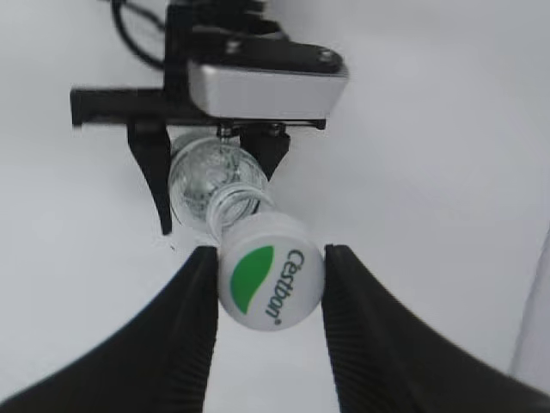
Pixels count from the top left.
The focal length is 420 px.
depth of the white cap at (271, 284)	11 cm
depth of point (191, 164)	23 cm
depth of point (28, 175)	31 cm
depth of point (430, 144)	41 cm
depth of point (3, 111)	30 cm
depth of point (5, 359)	32 cm
